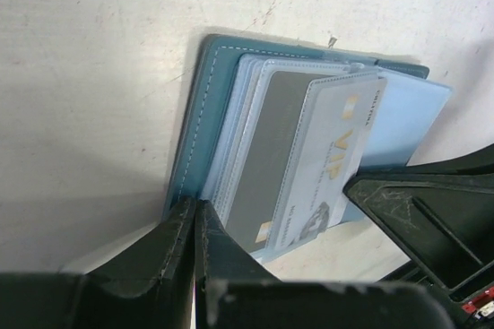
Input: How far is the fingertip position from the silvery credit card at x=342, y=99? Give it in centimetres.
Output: 7.8 centimeters
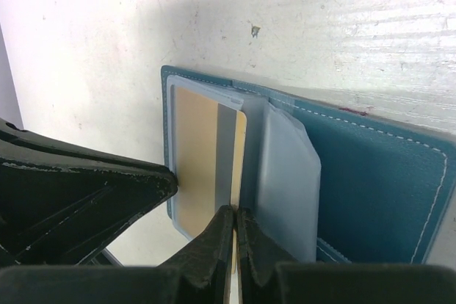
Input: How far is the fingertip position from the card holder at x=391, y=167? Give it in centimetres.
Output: 7.2 centimeters
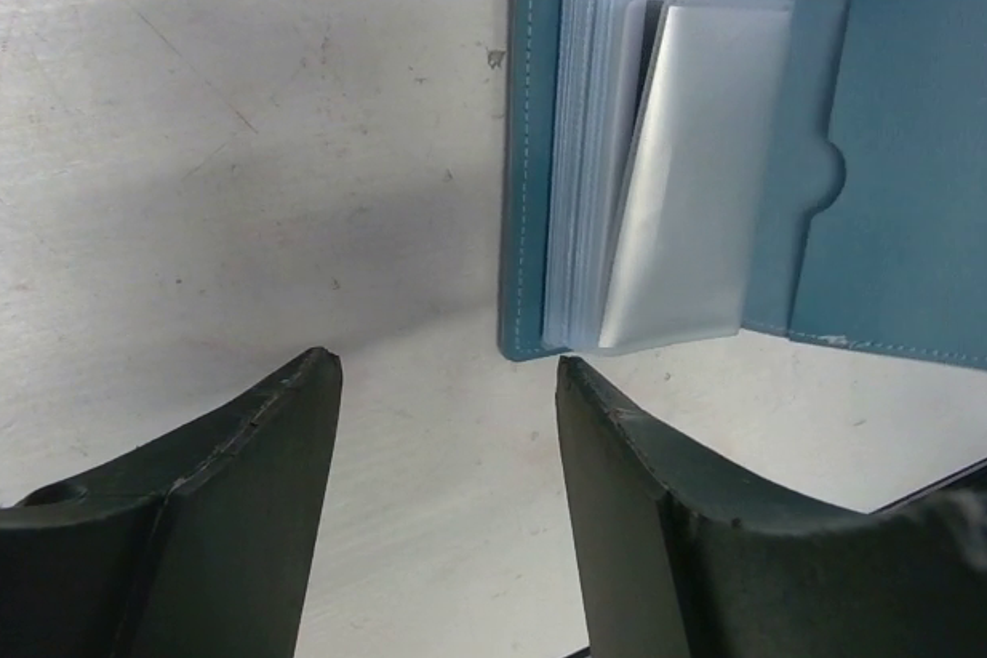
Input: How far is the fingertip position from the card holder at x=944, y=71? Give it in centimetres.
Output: 14.9 centimeters
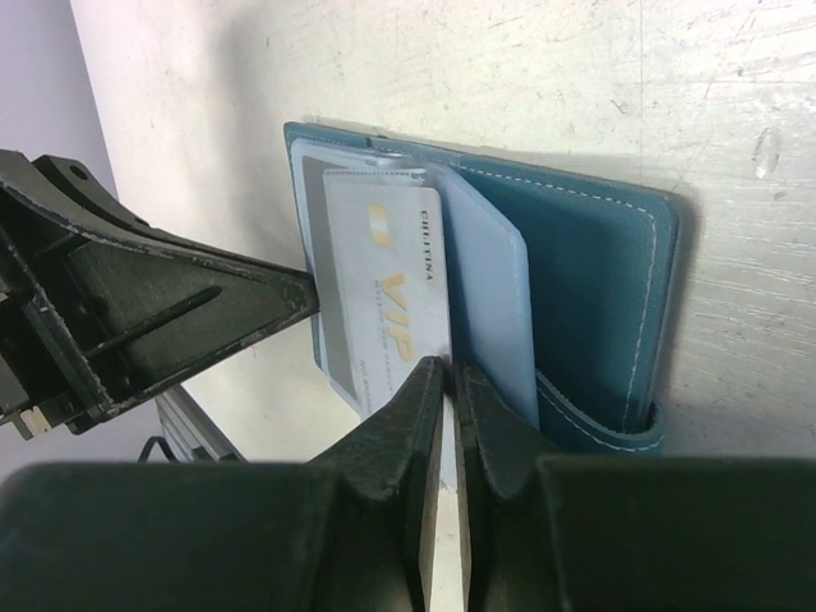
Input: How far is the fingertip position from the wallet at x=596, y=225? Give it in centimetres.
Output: 5.9 centimeters
